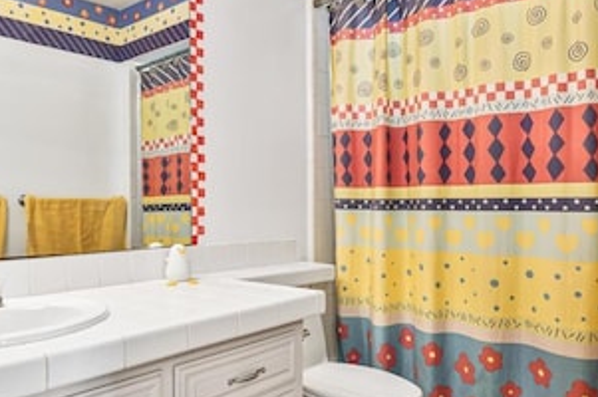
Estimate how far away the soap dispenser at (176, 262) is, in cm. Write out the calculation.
Edge pixels: (174, 244), (177, 284)
True size ≈ 13.2 cm
Size in pixels = √((177 - 174)² + (284 - 244)²) = 40 px
Focal length ≈ 510 px
Distance = focal length · true size / size in pixels = 510 · 13.2 / 40 = 168.3 cm
